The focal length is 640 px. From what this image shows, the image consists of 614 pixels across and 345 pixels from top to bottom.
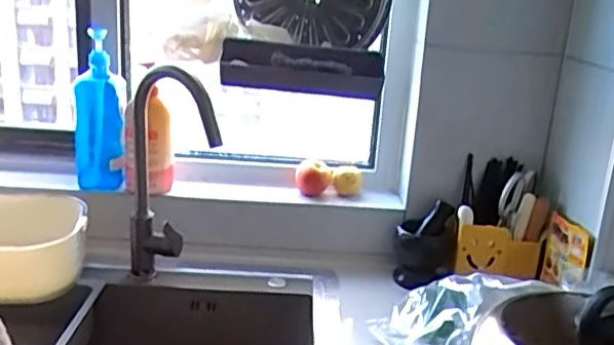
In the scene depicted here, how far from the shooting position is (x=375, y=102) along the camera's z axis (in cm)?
111.8

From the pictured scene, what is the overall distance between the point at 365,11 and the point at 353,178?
32.1 centimetres

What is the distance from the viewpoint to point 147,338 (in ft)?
3.640

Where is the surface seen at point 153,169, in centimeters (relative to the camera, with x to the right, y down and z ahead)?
(-28.4, -0.5, 118.3)

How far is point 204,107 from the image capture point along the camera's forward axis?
0.942 meters

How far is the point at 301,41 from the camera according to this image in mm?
1199

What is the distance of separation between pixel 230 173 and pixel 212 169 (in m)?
0.040

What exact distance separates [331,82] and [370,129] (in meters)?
0.179

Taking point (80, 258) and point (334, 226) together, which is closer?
point (80, 258)

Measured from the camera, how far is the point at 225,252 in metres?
1.205

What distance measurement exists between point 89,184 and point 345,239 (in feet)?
1.633

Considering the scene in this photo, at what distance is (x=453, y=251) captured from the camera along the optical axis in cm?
117.7

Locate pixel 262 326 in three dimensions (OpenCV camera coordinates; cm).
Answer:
(-8.0, 27.5, 114.8)

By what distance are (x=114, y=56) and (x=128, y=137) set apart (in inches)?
6.26

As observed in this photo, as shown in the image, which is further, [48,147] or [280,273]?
[48,147]

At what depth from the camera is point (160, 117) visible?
3.892ft

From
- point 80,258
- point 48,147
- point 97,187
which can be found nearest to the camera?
point 80,258

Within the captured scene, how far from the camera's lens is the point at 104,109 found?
1.206 m

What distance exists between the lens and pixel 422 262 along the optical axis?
1.203 m

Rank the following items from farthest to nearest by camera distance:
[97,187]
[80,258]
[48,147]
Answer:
1. [48,147]
2. [97,187]
3. [80,258]

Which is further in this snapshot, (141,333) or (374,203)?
(374,203)

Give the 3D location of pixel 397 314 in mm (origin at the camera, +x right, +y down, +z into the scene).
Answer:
(138, 217, 974)

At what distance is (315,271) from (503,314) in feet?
1.761
